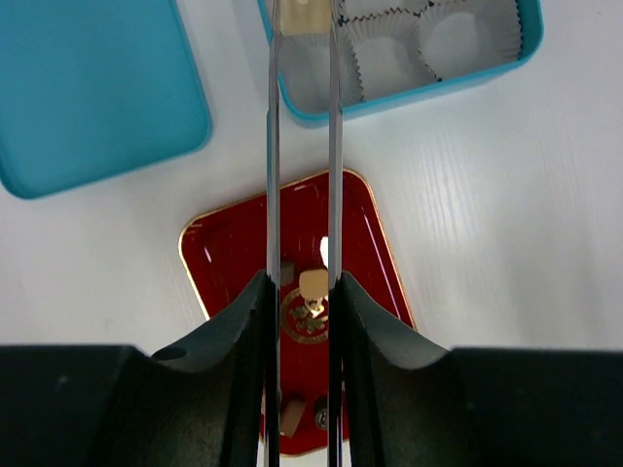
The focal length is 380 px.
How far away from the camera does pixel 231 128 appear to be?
0.320m

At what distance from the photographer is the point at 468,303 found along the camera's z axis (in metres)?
0.347

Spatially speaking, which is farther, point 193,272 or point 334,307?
point 193,272

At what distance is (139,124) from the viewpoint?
1.045 feet

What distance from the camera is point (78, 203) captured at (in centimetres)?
33.0

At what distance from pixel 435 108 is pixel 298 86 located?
0.379 ft

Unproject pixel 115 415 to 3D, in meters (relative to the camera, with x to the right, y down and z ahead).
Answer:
(-0.017, 0.016, 0.032)

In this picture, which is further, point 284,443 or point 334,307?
point 284,443

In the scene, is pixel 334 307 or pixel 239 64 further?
pixel 239 64

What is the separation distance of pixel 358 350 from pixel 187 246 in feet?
0.862

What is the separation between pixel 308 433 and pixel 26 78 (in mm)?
395

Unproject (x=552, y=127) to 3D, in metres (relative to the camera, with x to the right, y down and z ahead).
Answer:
(0.203, -0.091, 0.321)

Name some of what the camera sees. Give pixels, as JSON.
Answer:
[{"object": "tan chocolate", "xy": [305, 16]}]

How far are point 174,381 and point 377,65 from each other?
31.3 centimetres

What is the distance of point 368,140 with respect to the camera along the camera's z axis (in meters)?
0.322

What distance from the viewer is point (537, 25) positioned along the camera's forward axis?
0.258 meters

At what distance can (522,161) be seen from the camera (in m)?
0.325

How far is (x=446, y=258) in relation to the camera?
1.114ft
